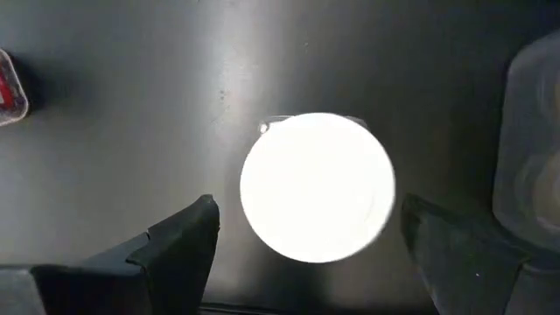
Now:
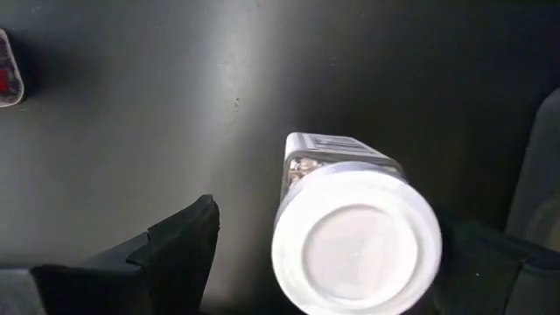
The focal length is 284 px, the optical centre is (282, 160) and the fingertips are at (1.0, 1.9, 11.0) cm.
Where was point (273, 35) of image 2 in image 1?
[252, 29]
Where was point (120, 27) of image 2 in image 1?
[112, 37]
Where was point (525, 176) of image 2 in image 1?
[504, 135]
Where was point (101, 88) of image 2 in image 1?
[99, 97]
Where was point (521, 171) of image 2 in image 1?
[501, 132]
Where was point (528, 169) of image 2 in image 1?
[506, 128]
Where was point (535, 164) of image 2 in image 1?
[511, 122]
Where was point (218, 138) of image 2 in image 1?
[211, 134]
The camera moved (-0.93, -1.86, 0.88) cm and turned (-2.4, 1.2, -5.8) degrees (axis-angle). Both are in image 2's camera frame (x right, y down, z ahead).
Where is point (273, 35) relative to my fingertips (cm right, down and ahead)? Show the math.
In image 1: (252, 29)
Lens distortion: small
Without the rotation = (252, 29) rotated by (2.4, -1.2, 5.8) degrees = (260, 11)
Shift in y = 11 - 35 = -24 px
Pixels from centre = 11 - 160 = -149 px
Depth = (focal length * move down - pixels from centre * move ahead) / shift = (284 * (-1.86) - (-149) * 0.88) / (-24) = (-528.24 - (-131.12)) / (-24) = -397.12 / (-24) = 16.5 cm
Right of the camera = (x - centre x) * depth / focal length = (273 - 282) * 16.5 / 284 = -0.5 cm
Down from the camera = (y - centre y) * depth / focal length = (35 - 160) * 16.5 / 284 = -7.3 cm
Offset = (right, down, depth) - fingertips = (-0.5, -7.3, 16.5) - (1.0, 1.9, 11.0) = (-1.5, -9.2, 5.5) cm
Between the fingers? no
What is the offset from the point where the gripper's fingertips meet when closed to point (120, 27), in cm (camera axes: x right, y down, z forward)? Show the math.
In image 1: (112, 37)
Lens distortion: small
Without the rotation = (112, 37) rotated by (2.4, -1.2, 5.8) degrees = (115, 3)
Shift in y = 3 - 27 = -24 px
Pixels from centre = 3 - 160 = -157 px
Depth = (focal length * move down - pixels from centre * move ahead) / shift = (284 * (-1.86) - (-157) * 0.88) / (-24) = (-528.24 - (-138.16)) / (-24) = -390.08 / (-24) = 16.3 cm
Right of the camera ~ -9.5 cm
Down from the camera ~ -7.7 cm
Offset = (right, down, depth) - fingertips = (-9.5, -7.7, 16.3) - (1.0, 1.9, 11.0) = (-10.5, -9.6, 5.3) cm
Between the fingers? no
